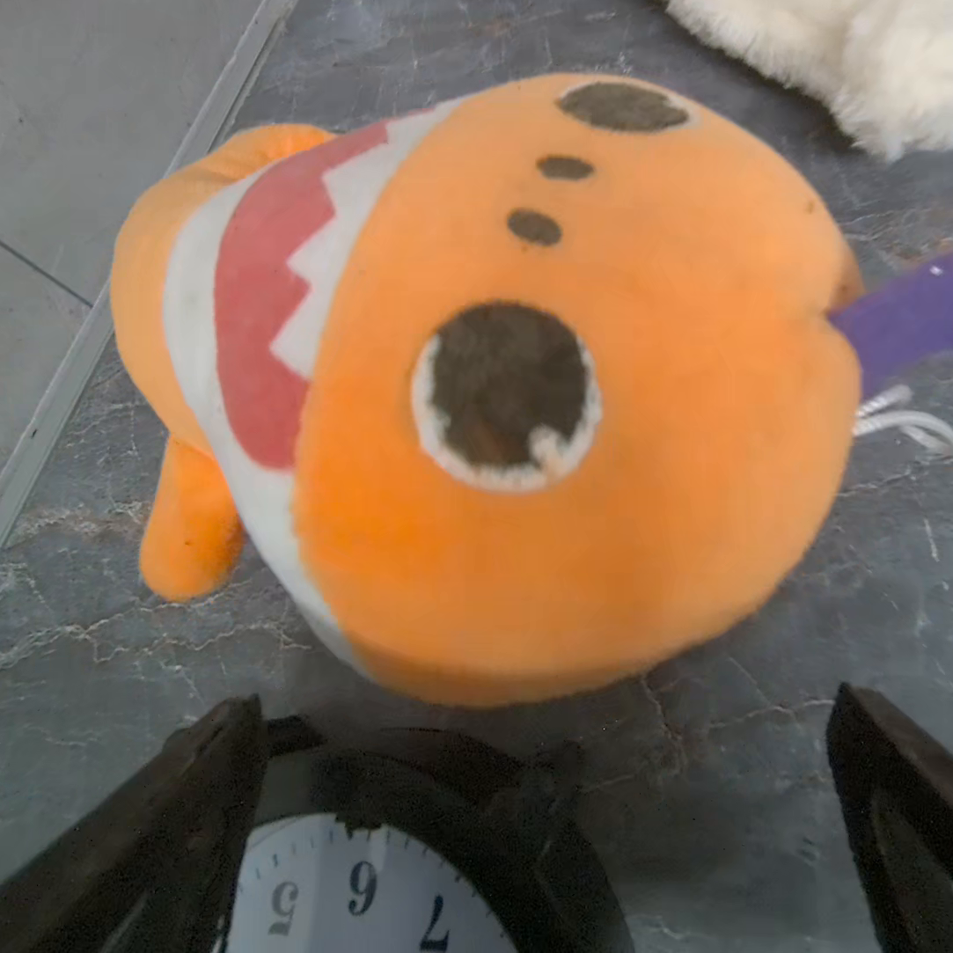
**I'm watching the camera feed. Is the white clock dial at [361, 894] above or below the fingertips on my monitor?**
below

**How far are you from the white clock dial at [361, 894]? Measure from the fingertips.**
4.3 cm

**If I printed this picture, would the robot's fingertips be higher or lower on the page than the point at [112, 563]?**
lower

